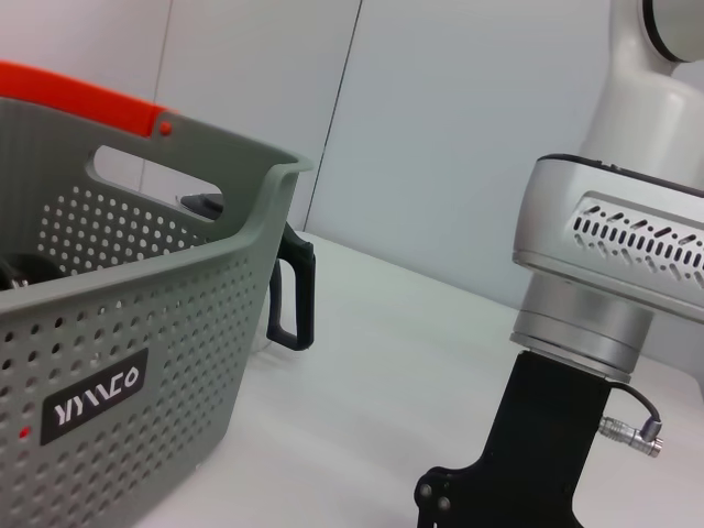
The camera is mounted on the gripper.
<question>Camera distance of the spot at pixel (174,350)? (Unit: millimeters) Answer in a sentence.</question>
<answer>The distance from the camera to the spot at pixel (174,350) is 315 mm.</answer>
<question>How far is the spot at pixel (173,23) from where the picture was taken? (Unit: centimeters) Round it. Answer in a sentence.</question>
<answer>The z-distance from the camera to the spot at pixel (173,23) is 62 cm.</answer>
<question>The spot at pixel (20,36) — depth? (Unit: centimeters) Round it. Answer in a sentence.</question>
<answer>Relative to the camera, the spot at pixel (20,36) sits at a depth of 49 cm.</answer>
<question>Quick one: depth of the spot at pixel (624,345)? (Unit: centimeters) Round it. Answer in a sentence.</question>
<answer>From the viewpoint of this photo, the spot at pixel (624,345) is 31 cm away.</answer>
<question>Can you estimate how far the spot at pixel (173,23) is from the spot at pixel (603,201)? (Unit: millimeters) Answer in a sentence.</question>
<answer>Between the spot at pixel (603,201) and the spot at pixel (173,23), the distance is 472 mm.</answer>
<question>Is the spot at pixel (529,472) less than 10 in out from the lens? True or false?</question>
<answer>false</answer>
